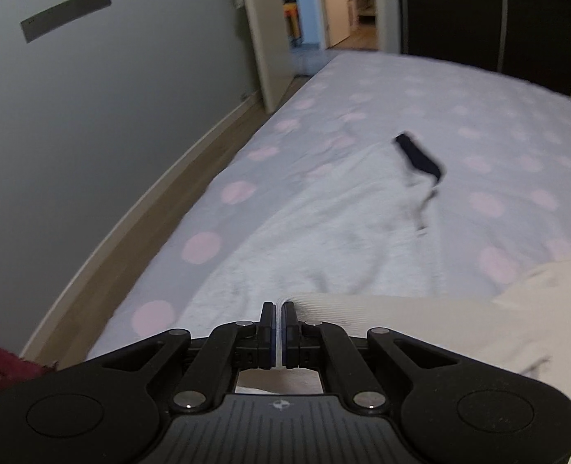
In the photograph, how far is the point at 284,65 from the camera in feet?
6.607

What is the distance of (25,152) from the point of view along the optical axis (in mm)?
791

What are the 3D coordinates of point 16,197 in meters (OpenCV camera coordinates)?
(-0.976, -0.133, 0.798)

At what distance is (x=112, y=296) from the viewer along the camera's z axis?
113.6 cm

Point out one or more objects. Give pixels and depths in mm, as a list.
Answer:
- pale grey garment [320, 226]: 413 mm
- open doorway [320, 4]: 2764 mm

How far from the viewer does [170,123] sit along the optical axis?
1.410 m

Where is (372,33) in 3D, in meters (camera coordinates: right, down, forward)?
(1.092, -2.486, 3.161)

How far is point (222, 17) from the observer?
4.807ft

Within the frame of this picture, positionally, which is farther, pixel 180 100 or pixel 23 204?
pixel 180 100

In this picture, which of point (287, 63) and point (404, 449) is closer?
point (404, 449)

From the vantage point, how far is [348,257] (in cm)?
36.0

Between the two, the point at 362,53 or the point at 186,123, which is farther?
the point at 186,123

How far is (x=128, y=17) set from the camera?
3.199 ft

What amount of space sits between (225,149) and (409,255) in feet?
5.118

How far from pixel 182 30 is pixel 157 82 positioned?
328mm

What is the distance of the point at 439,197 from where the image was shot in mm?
490

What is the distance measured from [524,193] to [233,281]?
0.573 m

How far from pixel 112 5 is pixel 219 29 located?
72.5 cm
